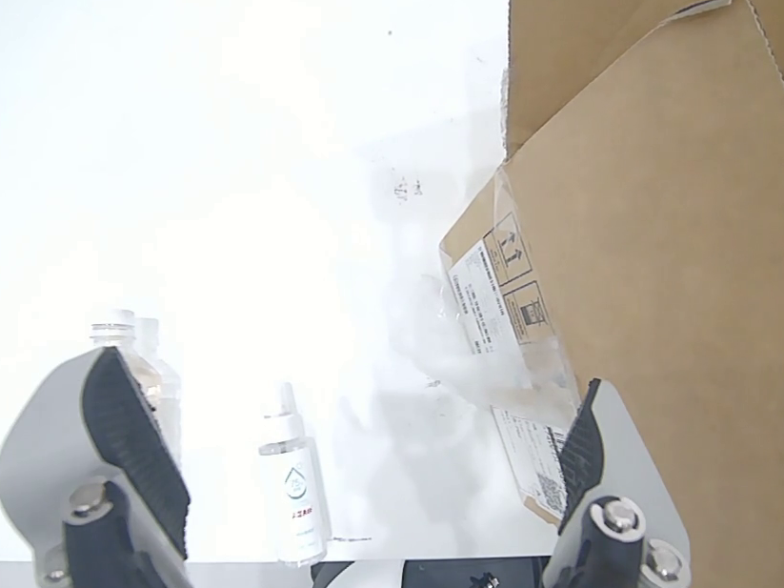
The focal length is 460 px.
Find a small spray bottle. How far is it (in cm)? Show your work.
Position in the image: (287, 456)
Endpoints: (272, 395), (306, 565)
Size in the image = sqrt((306 - 272)**2 + (565 - 395)**2) = 173 px
Real size ~ 13.1 cm
Depth = focal length * real size / size in the image = 460 * 13.1 / 173 = 34.8 cm
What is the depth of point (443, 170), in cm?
39.0
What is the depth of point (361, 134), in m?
0.386
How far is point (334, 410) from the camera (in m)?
0.382
